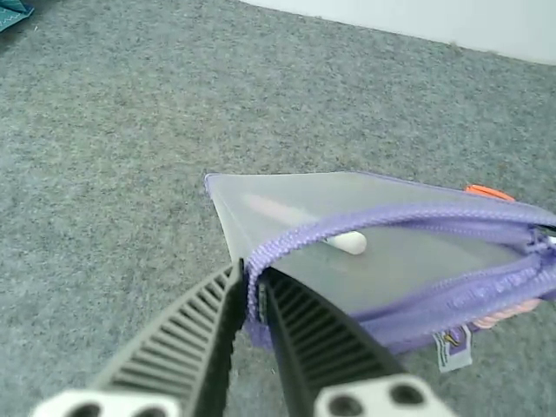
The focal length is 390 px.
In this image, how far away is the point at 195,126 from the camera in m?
0.352

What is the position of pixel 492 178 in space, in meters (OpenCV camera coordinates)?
(0.202, -0.028, 0.368)

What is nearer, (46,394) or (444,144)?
(46,394)

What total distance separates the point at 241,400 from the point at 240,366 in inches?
0.77

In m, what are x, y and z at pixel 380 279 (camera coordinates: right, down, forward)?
(0.074, 0.050, 0.279)

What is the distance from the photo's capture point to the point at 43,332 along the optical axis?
9.73 inches

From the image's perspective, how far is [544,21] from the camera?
0.439m

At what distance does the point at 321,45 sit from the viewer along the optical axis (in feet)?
1.440

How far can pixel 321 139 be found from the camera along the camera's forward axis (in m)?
0.366

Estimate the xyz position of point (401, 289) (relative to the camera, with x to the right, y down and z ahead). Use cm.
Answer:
(8.8, 5.7, 27.4)

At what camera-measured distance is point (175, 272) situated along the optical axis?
0.279 m

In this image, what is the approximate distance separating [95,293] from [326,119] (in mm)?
250

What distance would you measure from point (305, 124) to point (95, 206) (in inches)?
7.76

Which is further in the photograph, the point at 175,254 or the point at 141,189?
the point at 141,189

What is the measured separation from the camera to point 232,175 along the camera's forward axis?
0.329 meters

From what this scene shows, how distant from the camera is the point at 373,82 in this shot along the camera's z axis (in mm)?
419

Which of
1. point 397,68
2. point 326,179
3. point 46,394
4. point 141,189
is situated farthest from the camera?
point 397,68

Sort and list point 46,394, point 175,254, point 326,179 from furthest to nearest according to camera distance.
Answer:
point 326,179, point 175,254, point 46,394

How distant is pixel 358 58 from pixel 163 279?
31.8cm

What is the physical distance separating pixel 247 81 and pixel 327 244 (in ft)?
0.650

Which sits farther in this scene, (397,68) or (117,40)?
(397,68)

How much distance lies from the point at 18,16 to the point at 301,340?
1.454ft

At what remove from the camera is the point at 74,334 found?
249 millimetres
